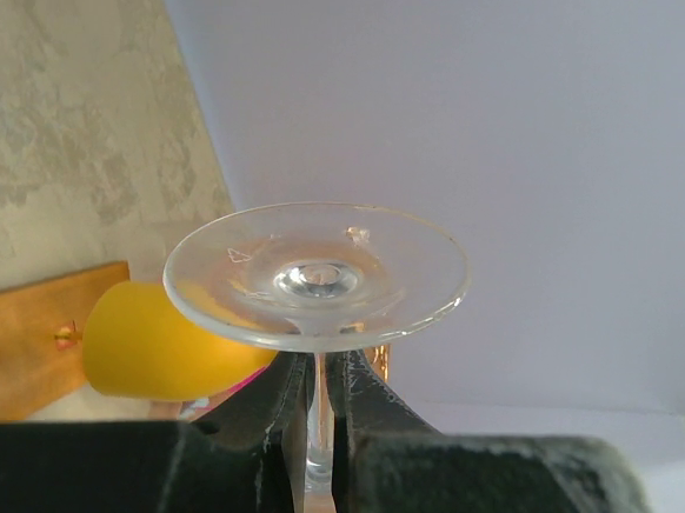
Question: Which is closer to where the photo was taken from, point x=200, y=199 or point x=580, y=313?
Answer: Point x=200, y=199.

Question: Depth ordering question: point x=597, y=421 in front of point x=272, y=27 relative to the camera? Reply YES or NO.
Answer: NO.

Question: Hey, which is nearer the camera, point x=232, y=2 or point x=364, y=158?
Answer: Point x=232, y=2.

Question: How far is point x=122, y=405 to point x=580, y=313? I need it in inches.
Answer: About 32.9 inches.

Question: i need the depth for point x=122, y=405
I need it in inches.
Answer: About 22.9 inches.

